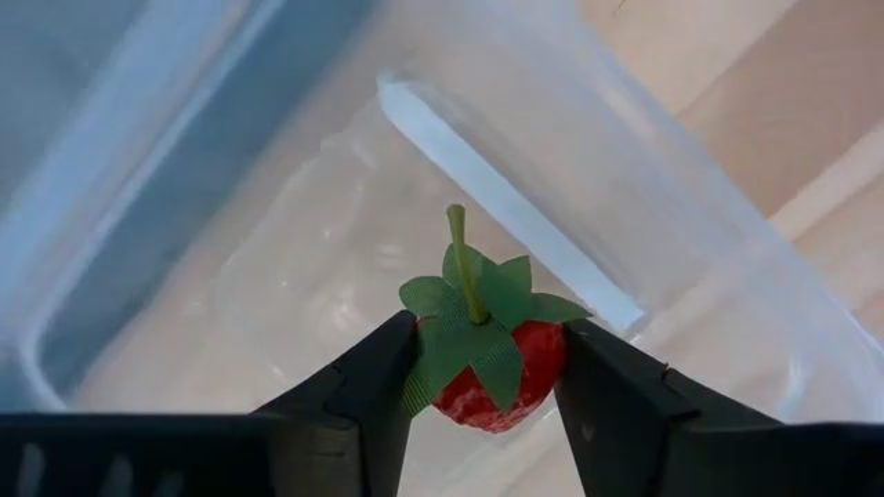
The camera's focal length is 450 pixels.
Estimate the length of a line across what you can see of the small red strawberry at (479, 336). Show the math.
Actual span: about 3.9 cm
Edges: (400, 288), (554, 381)
Span in pixels = sqrt((554 - 400)^2 + (381 - 288)^2) = 180 px
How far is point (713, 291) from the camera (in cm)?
15.5
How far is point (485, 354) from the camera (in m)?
0.089
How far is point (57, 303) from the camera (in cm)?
17.9
